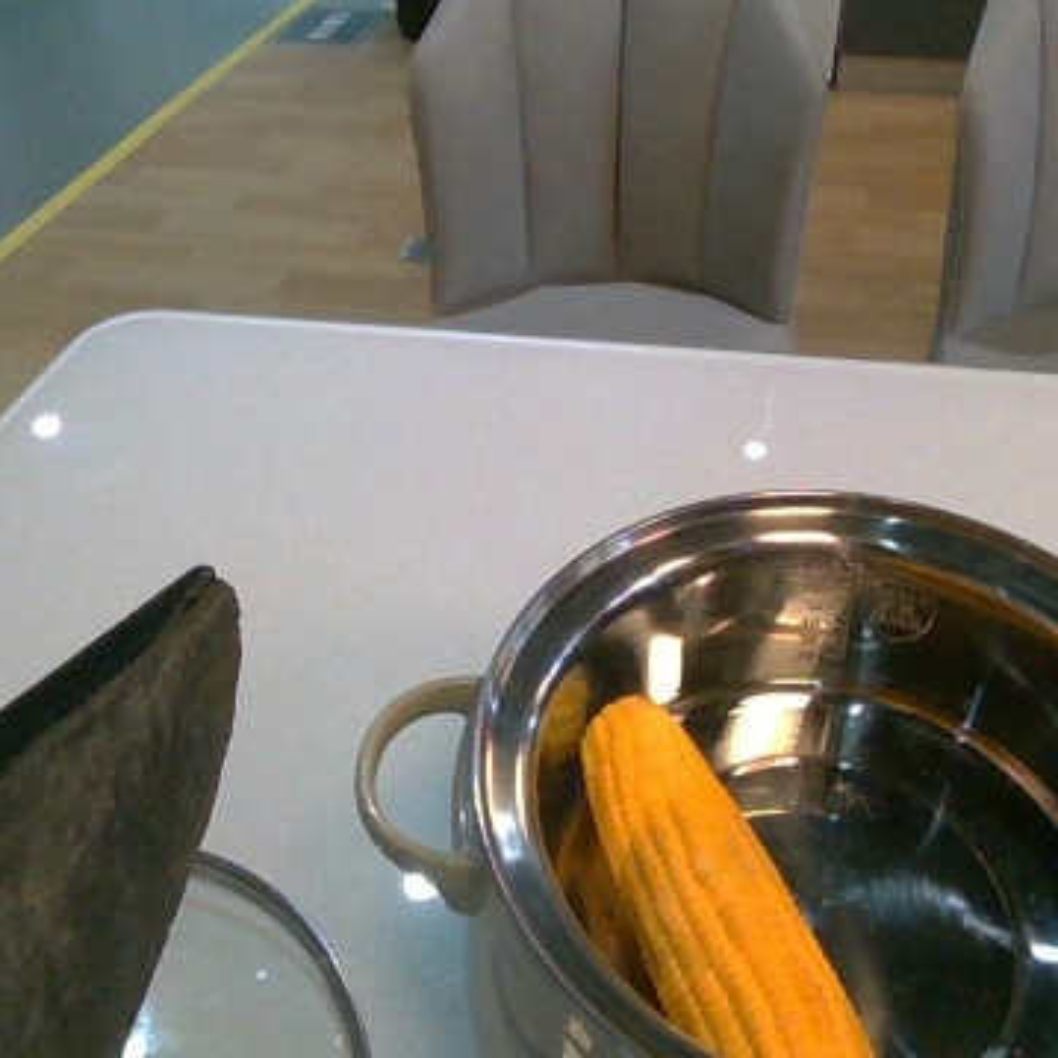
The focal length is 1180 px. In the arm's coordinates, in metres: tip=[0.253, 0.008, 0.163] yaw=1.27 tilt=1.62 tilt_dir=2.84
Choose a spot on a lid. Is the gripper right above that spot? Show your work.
Lid: pixel (246, 982)
Going straight down, the gripper lands: below the image
Gap right in the image ≈ -0.127 m
Gap up in the image ≈ 0.194 m
Image right, in the arm's axes = (cos(yaw), sin(yaw)) = (cos(1.27), sin(1.27)) = (0.296, 0.955)
Image up, in the arm's axes = (-sin(yaw), cos(yaw)) = (-0.955, 0.296)
Move = gap right × image right + gap up × image up = -0.127 × (0.296, 0.955) + 0.194 × (-0.955, 0.296) = (-0.223, -0.064) m
Goal = tip + move = (0.253, 0.008) + (-0.223, -0.064) = (0.030, -0.056) m
Distance to move = √((-0.223)² + (-0.064)²) = 0.232 m
Lined up (within 0.02 m)? 0.232 ≥ 0.02, so no
